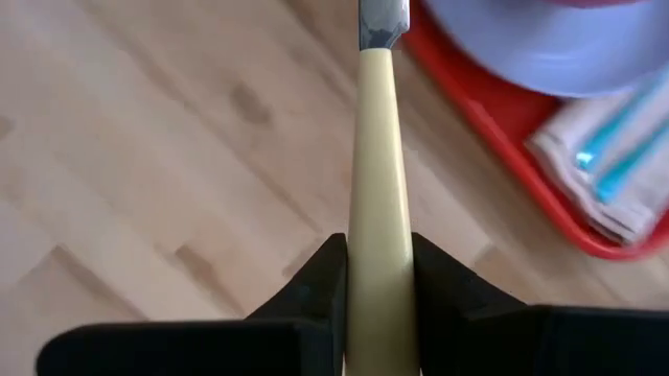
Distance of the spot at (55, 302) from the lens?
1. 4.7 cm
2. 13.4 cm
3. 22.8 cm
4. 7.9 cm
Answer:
3
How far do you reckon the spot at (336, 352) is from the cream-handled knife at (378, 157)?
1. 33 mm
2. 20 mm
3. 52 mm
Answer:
3
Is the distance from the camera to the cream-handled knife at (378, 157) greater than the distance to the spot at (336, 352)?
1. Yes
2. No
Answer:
1
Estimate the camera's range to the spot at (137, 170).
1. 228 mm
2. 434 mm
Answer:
1
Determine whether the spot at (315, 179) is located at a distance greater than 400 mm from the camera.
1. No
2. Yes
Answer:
1
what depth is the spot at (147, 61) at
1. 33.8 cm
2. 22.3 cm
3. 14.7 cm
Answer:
2
